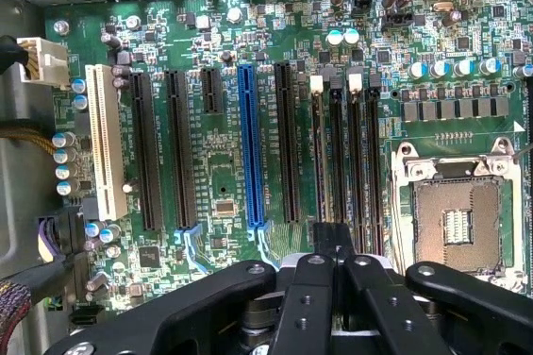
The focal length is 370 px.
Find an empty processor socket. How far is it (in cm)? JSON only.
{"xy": [459, 211], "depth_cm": 21.5}
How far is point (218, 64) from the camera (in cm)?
21.3
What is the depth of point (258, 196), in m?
0.21
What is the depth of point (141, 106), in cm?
20.5
